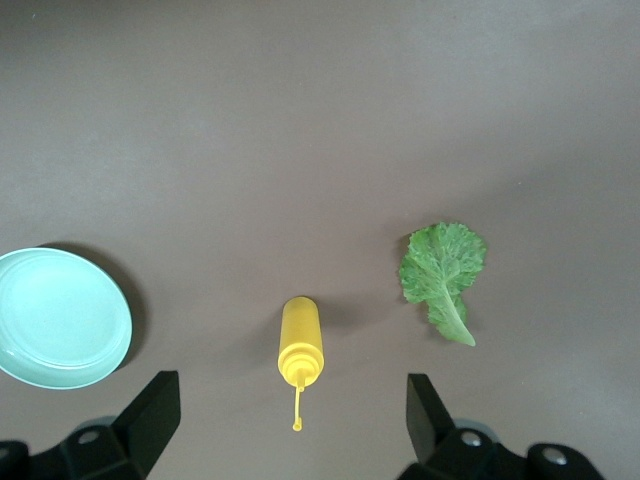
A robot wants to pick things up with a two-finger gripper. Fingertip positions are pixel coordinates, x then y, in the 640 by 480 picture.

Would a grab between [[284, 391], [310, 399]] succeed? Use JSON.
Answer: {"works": true}

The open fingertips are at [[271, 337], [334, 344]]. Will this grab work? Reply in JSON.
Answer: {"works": false, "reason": "slips"}

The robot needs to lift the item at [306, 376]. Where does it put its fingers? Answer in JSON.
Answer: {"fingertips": [[262, 371], [341, 355]]}

